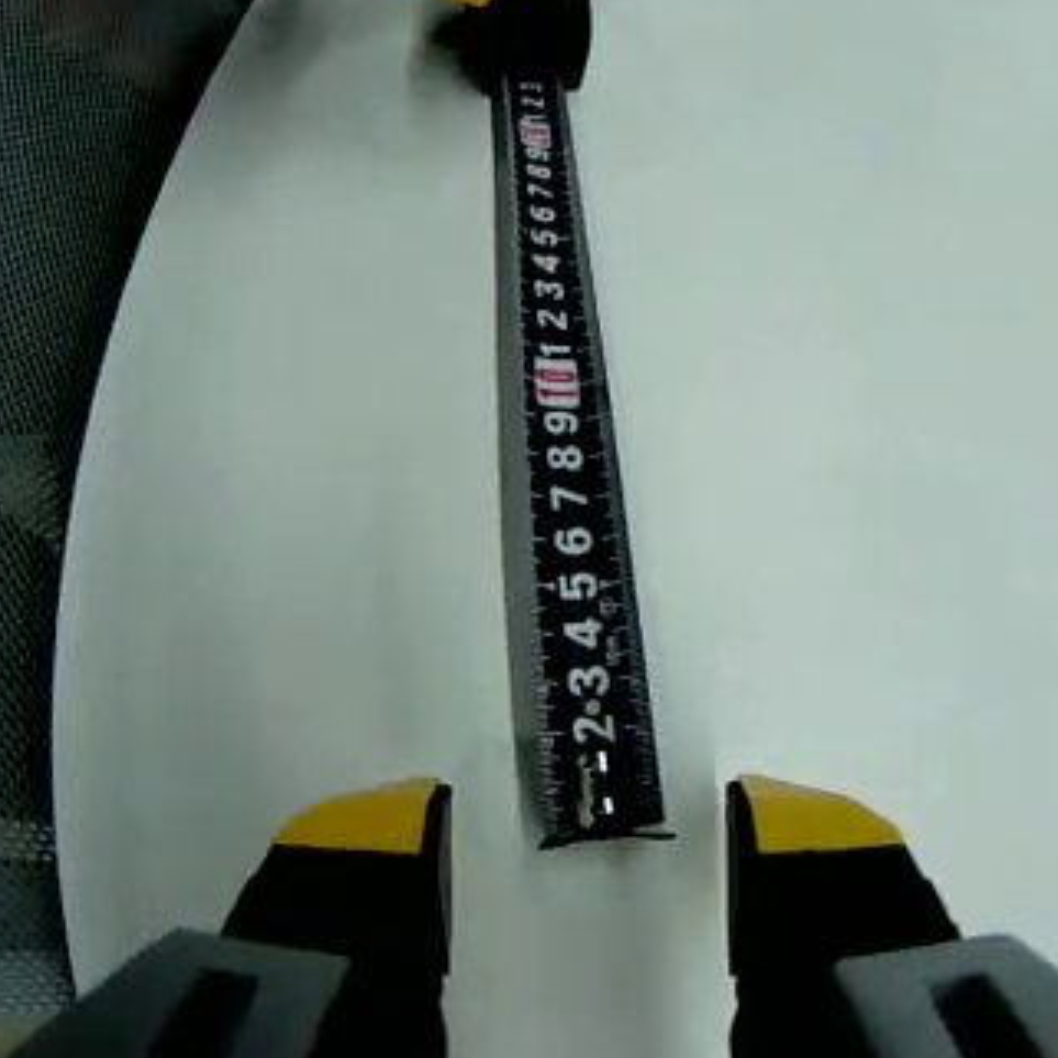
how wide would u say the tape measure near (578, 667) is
2.5 cm

